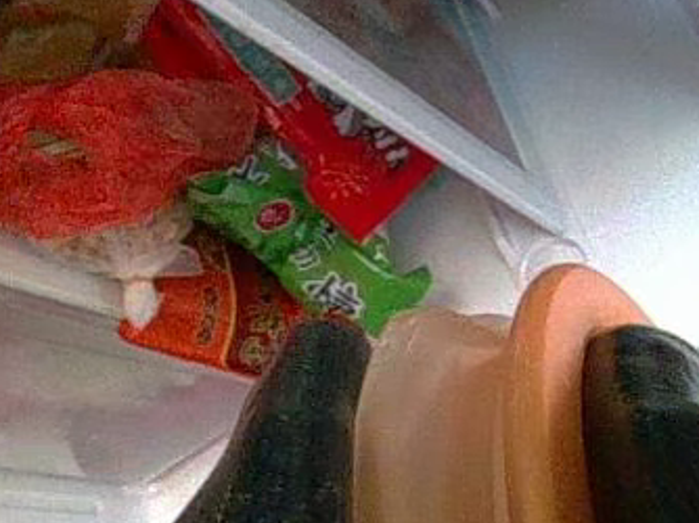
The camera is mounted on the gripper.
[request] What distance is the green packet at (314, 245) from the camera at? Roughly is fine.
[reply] 56 centimetres
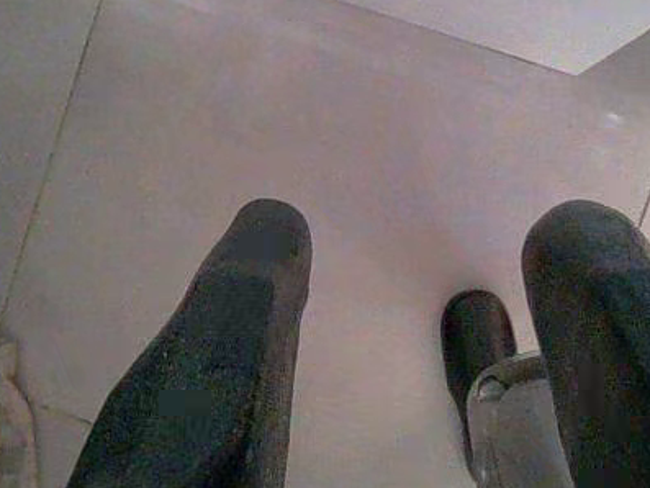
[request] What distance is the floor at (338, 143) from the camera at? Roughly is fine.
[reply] 65 centimetres
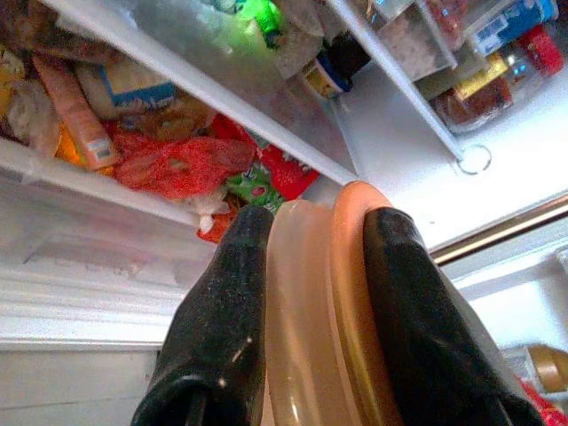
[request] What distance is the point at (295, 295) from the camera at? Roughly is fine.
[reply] 8 centimetres
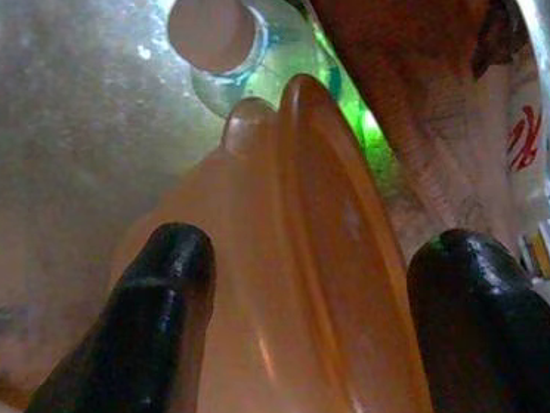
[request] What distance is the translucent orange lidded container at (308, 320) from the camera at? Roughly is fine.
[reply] 12 centimetres
